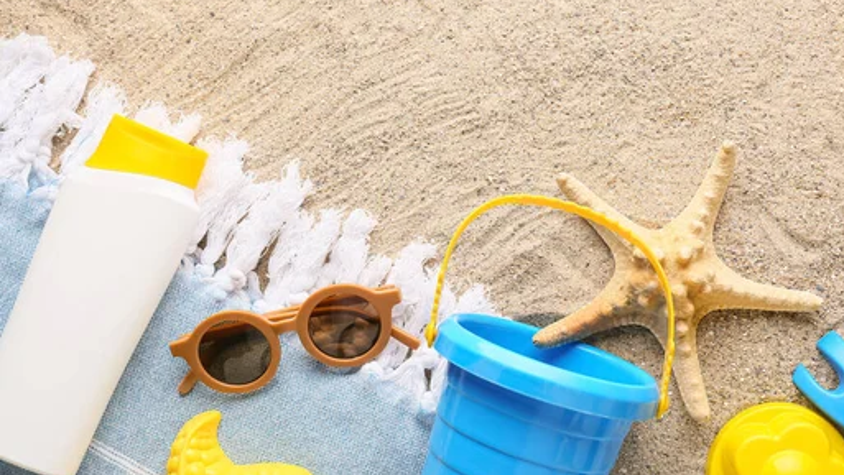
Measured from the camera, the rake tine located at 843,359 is 767 millimetres away.
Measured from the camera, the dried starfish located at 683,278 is 747 millimetres away.
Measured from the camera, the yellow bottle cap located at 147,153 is 735 millimetres away.
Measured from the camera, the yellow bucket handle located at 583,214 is 711 millimetres away.
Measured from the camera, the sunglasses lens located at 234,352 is 766 millimetres away.
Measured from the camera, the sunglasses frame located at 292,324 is 763 millimetres away.
